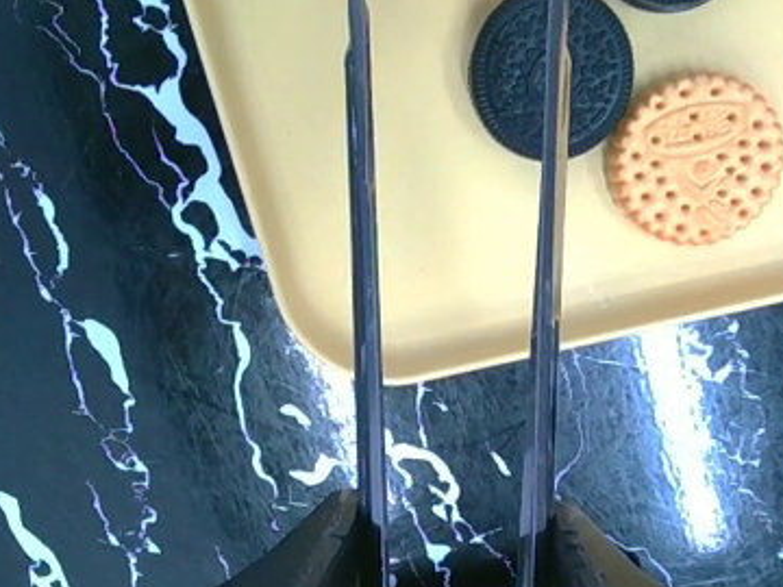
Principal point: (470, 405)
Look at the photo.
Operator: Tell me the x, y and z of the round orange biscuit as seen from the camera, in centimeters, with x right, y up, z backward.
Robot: (6.3, 7.0, -23.6)
